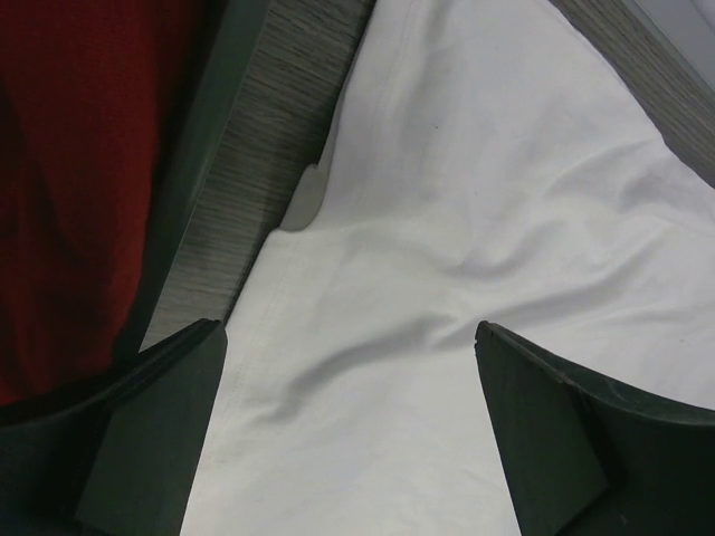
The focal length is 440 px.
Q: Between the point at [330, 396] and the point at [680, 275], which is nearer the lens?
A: The point at [330, 396].
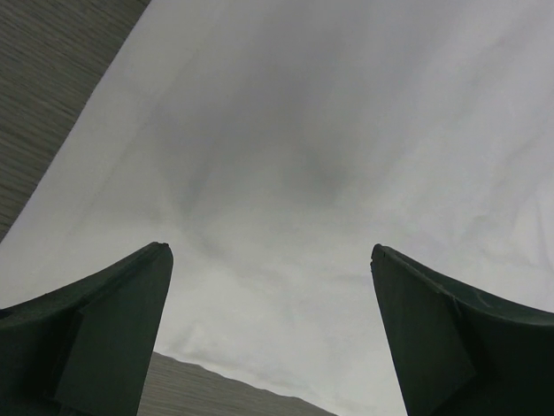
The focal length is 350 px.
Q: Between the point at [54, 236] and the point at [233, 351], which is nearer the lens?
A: The point at [54, 236].
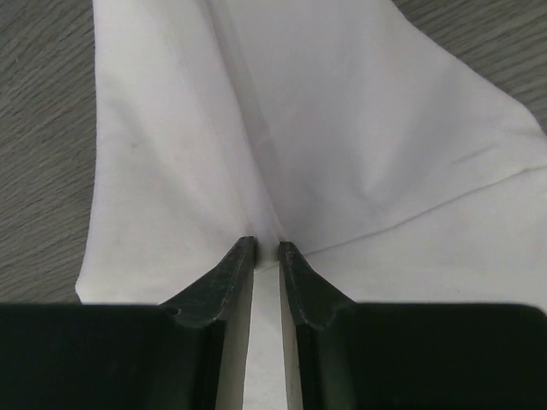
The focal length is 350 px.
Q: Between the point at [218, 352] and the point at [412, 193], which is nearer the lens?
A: The point at [218, 352].
